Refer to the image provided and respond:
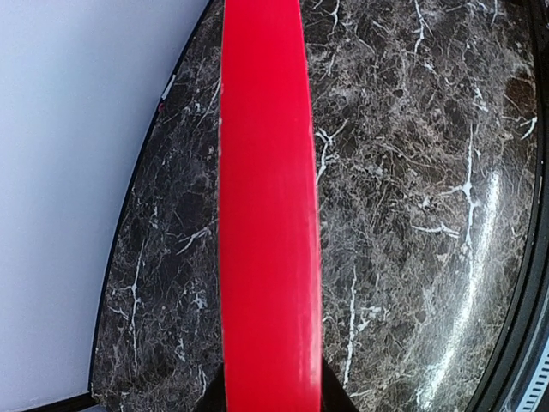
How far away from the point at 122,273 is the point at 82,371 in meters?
0.32

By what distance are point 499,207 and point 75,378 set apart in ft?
3.06

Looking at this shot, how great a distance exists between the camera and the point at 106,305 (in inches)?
21.85

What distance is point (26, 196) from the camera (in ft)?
1.27

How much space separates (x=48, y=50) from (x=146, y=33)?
224 mm

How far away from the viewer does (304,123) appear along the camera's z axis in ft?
0.20

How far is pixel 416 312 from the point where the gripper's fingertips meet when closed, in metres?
0.34

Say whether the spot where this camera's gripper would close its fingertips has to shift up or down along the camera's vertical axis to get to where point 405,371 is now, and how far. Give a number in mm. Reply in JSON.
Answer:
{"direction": "down", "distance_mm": 175}

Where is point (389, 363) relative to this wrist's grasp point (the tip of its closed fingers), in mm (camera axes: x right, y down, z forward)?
(168, 164, 254)

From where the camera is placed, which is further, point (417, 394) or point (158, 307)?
point (158, 307)

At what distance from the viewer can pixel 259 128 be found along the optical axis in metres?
0.06

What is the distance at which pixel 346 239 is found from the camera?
15.86 inches

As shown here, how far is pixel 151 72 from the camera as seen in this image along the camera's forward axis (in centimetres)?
56.2

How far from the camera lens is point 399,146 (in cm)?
39.5

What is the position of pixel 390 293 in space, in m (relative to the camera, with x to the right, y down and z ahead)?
(0.169, 0.117, 0.366)

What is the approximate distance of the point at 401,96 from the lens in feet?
1.32

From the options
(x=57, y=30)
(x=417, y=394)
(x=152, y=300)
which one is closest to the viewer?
(x=417, y=394)

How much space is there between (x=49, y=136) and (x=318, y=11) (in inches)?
21.75

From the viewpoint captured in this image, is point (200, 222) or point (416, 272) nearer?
point (416, 272)

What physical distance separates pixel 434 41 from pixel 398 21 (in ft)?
0.26

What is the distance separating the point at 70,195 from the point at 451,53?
2.385ft

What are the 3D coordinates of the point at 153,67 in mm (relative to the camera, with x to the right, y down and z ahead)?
(-248, -306, 564)

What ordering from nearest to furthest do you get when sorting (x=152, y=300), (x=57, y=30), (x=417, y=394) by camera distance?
(x=417, y=394)
(x=57, y=30)
(x=152, y=300)

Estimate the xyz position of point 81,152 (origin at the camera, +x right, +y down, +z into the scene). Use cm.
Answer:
(-35.0, -10.3, 47.2)

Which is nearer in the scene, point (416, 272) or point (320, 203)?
point (416, 272)

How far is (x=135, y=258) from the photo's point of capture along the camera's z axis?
541mm

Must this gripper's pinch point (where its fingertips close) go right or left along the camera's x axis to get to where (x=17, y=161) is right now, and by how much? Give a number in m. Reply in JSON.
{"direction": "left", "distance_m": 0.414}
